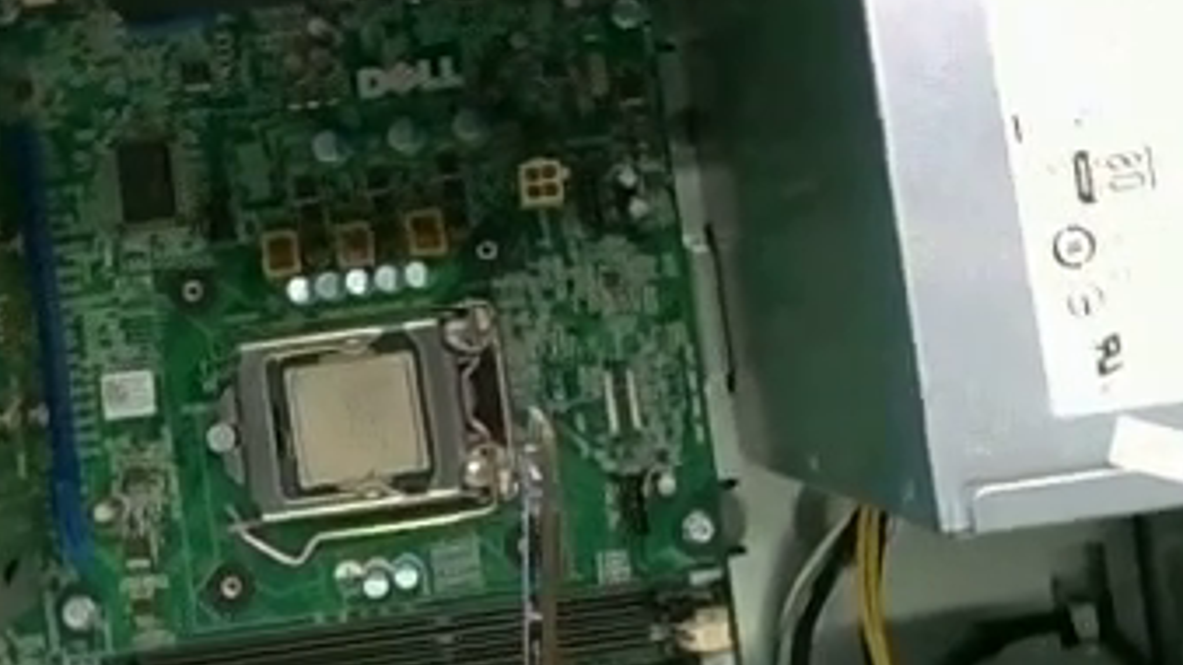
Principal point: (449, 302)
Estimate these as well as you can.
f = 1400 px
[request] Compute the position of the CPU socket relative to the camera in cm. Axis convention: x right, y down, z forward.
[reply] (-2.2, 2.9, 34.4)
